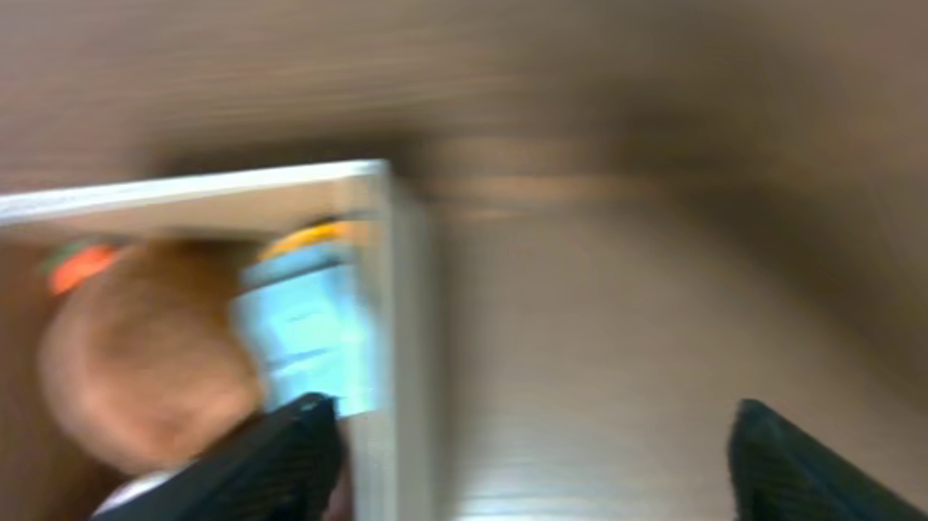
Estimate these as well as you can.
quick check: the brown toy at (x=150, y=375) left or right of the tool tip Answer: left
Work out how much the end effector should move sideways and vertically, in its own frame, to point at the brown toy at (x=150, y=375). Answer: left: 161 millimeters, then down: 80 millimeters
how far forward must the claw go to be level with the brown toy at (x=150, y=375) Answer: 117 millimeters
